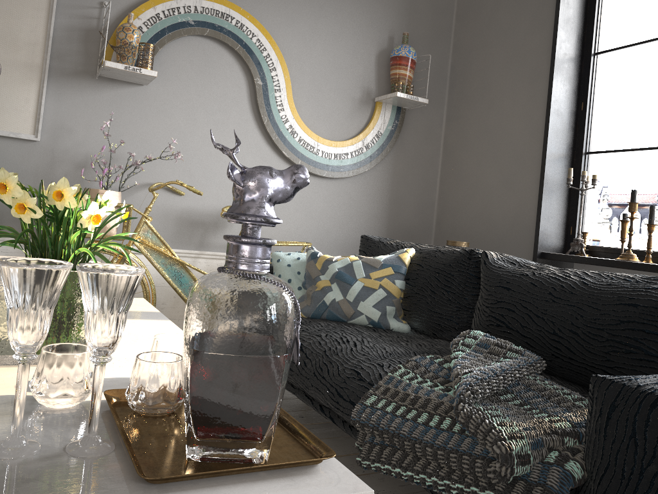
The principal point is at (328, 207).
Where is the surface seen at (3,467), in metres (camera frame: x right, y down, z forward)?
(-0.36, 0.29, 0.63)

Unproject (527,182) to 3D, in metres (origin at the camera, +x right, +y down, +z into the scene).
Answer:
(1.19, -0.15, 3.41)

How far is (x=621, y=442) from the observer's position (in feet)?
3.36

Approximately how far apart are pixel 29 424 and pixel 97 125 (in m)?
2.52

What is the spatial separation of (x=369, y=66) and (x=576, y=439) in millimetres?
3031

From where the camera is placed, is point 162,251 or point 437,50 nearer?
point 162,251

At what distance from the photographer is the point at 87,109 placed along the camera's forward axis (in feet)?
9.85

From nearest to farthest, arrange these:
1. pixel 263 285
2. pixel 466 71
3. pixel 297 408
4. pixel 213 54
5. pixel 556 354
pixel 263 285, pixel 556 354, pixel 297 408, pixel 213 54, pixel 466 71

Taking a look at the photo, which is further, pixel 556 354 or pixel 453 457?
pixel 556 354

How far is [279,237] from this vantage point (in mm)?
3544

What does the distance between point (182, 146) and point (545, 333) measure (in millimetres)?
2237

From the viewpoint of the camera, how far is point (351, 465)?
77.5 inches

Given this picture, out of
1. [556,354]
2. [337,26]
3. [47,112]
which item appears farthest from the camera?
[337,26]

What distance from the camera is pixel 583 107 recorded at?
3.35m

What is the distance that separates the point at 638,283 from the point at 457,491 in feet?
2.84

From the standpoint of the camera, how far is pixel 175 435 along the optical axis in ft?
2.51

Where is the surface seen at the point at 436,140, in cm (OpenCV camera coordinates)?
(78, -49, 412)

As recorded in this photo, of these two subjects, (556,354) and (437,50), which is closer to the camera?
(556,354)

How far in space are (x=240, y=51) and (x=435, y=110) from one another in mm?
1521

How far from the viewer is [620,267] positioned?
2.83m

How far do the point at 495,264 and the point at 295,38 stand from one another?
211 centimetres

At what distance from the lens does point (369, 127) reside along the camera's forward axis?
3.80 meters

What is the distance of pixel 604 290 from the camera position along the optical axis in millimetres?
1698
